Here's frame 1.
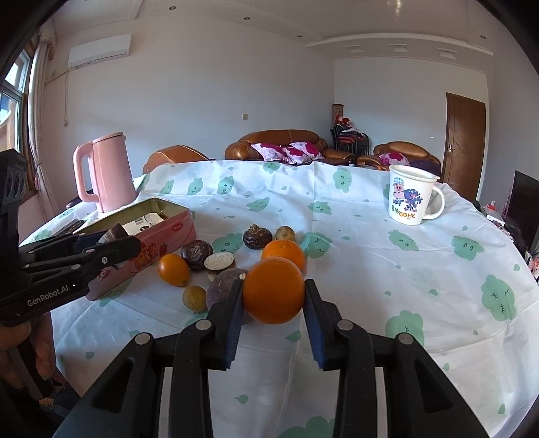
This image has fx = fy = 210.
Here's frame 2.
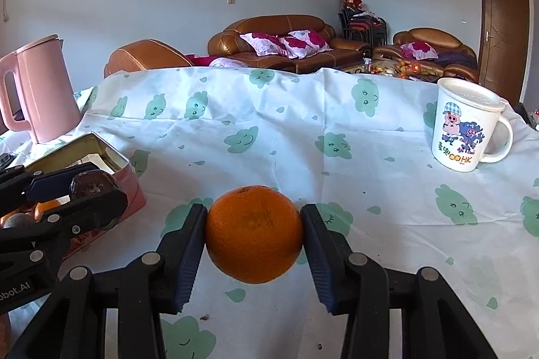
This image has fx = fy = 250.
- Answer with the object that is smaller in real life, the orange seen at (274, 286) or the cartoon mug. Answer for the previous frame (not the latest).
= orange
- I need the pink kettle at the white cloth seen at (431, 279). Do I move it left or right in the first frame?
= right
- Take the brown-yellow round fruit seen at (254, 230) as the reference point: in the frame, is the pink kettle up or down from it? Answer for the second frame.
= up
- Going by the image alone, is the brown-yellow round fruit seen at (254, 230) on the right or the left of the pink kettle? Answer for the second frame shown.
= right
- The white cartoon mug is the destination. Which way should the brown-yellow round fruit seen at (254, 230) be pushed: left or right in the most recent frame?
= right
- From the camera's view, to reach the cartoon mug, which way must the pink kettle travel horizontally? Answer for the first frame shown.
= right
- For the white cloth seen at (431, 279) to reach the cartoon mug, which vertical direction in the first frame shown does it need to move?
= up
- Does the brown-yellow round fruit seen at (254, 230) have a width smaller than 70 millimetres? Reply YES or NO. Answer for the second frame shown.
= YES
